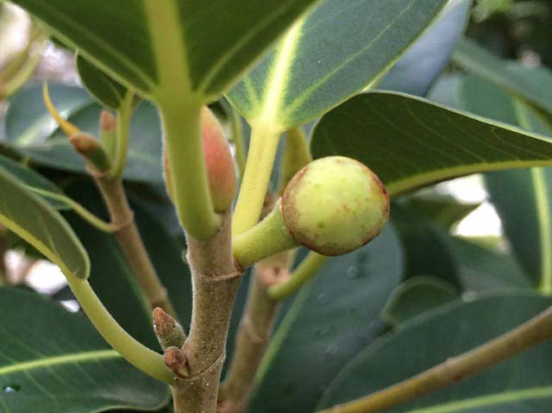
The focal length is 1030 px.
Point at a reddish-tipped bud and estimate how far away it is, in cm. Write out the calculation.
Location: (213, 164)
Edges: (204, 107), (220, 211)
Apparent span = sqrt((220 - 204)**2 + (211 - 107)**2) = 105 px
Actual span ~ 1.9 cm
Distance = focal length * actual span / apparent span = 1030 * 1.9 / 105 = 18.6 cm
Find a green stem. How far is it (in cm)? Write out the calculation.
Location: (189, 169)
Edges: (175, 102), (201, 240)
Apparent span = sqrt((201 - 175)**2 + (240 - 102)**2) = 140 px
Actual span ~ 2.3 cm
Distance = focal length * actual span / apparent span = 1030 * 2.3 / 140 = 16.9 cm
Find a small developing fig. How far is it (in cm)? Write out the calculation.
Location: (320, 213)
Edges: (234, 251), (382, 184)
Apparent span = sqrt((382 - 234)**2 + (251 - 184)**2) = 162 px
Actual span ~ 2.8 cm
Distance = focal length * actual span / apparent span = 1030 * 2.8 / 162 = 17.8 cm
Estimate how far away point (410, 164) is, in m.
0.237
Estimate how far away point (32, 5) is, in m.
0.156
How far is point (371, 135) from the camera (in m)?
0.235
